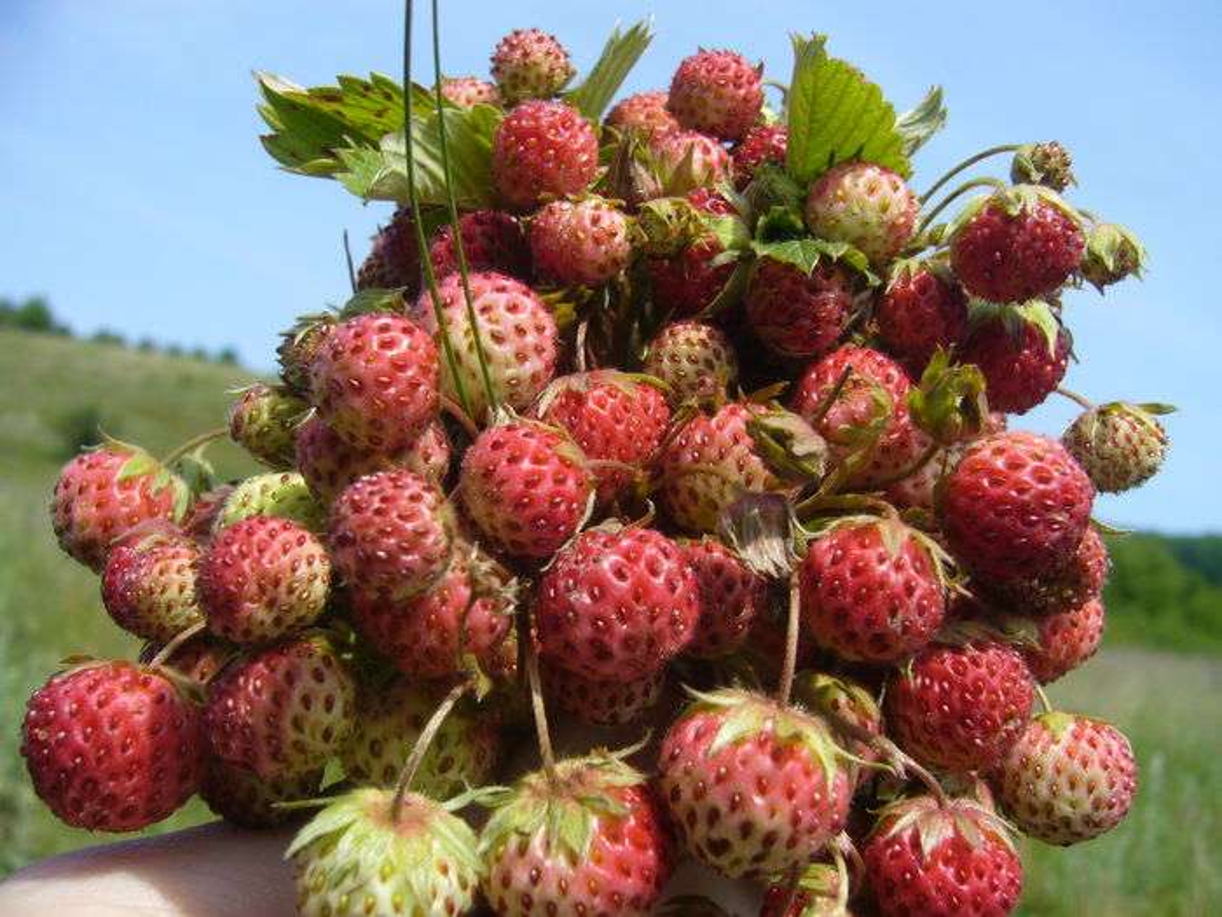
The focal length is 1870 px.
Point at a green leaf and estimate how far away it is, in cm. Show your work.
Location: (837, 116)
Edge pixels: (793, 37), (905, 177)
Apparent span = √((905 - 793)² + (177 - 37)²) = 179 px
True span ≈ 1.8 cm
Depth = focal length · true span / apparent span = 1870 · 1.8 / 179 = 18.8 cm
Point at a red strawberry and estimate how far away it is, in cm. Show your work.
Location: (753, 785)
Edge pixels: (674, 723), (828, 841)
Apparent span = √((828 - 674)² + (841 - 723)²) = 194 px
True span ≈ 1.6 cm
Depth = focal length · true span / apparent span = 1870 · 1.6 / 194 = 15.4 cm
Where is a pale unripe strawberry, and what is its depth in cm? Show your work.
Location: (500, 337)
Edge pixels: (451, 275), (535, 397)
Apparent span = √((535 - 451)² + (397 - 275)²) = 148 px
True span ≈ 1.4 cm
Depth = focal length · true span / apparent span = 1870 · 1.4 / 148 = 17.7 cm
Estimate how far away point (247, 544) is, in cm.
16.6
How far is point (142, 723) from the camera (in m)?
0.171
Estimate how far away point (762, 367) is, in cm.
19.5
